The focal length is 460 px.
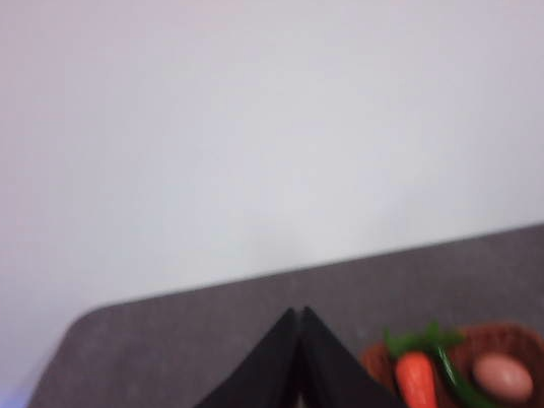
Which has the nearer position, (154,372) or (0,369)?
(154,372)

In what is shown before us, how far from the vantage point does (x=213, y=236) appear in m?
0.78

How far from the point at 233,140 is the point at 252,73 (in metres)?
0.10

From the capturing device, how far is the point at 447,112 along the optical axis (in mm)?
733

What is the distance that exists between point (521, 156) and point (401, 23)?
317 mm

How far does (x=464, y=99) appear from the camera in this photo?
72.8cm

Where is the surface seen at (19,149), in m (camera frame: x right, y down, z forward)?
(-0.367, -0.079, 0.702)

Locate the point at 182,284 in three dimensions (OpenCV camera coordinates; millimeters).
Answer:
(-155, 140, 807)

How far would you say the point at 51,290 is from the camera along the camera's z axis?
78.5 cm

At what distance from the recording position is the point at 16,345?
81.5 cm

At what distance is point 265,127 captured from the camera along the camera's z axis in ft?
2.36

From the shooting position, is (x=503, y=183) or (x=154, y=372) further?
(x=503, y=183)

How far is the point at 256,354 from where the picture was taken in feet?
0.31

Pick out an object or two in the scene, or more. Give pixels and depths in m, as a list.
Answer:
- orange-red carrot (416, 386): 0.447 m
- pale pinkish ball (502, 377): 0.457 m

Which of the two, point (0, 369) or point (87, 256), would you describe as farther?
point (0, 369)

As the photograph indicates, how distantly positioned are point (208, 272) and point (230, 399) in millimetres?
737

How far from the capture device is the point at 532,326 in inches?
22.96

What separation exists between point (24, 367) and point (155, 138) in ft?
1.57
